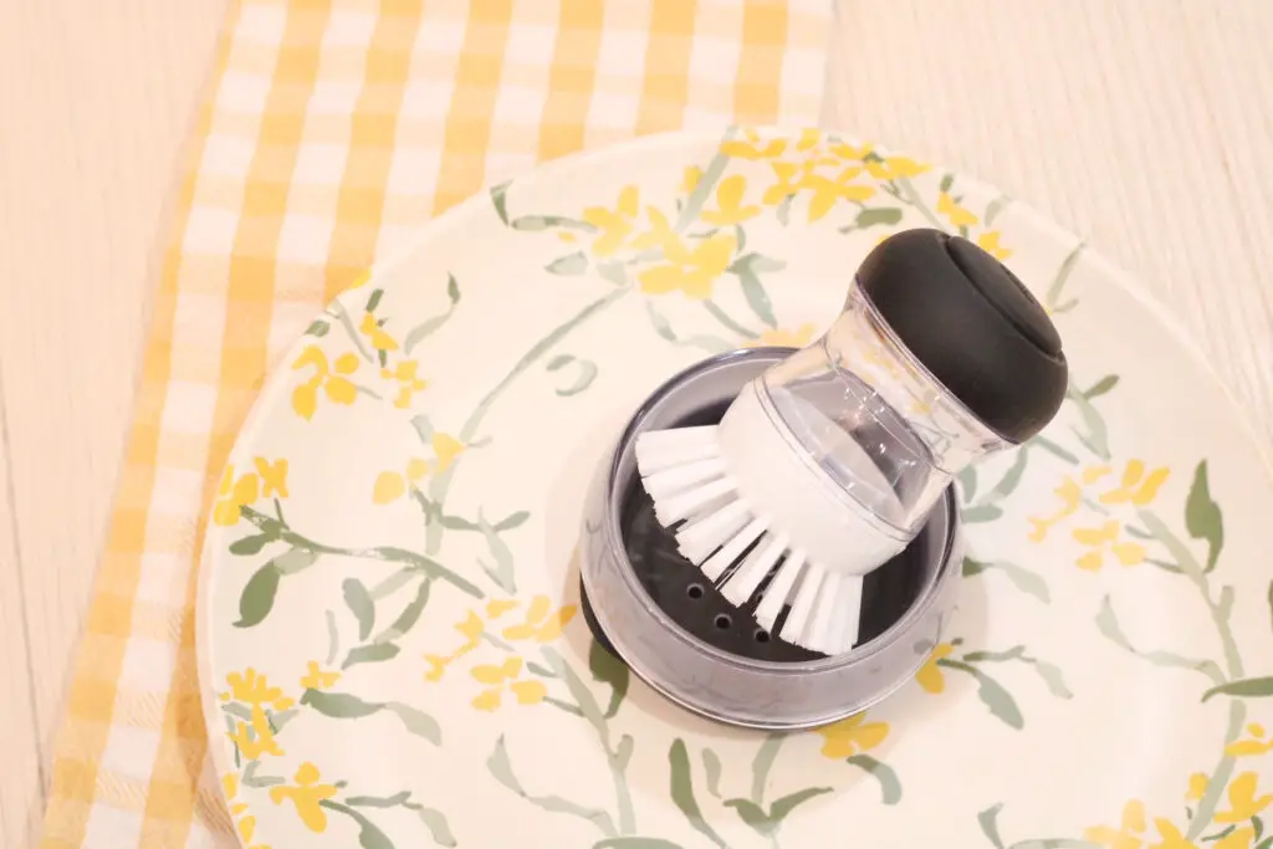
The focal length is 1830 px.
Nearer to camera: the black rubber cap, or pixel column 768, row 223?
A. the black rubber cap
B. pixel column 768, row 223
A
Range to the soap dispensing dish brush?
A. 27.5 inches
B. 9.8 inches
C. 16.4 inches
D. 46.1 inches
C
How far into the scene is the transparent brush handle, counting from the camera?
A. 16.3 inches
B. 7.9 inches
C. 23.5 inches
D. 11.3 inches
A
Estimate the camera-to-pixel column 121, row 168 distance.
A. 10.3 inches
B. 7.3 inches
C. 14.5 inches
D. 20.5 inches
D
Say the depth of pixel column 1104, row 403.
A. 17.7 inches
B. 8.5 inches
A
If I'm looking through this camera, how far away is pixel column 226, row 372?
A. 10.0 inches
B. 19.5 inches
B
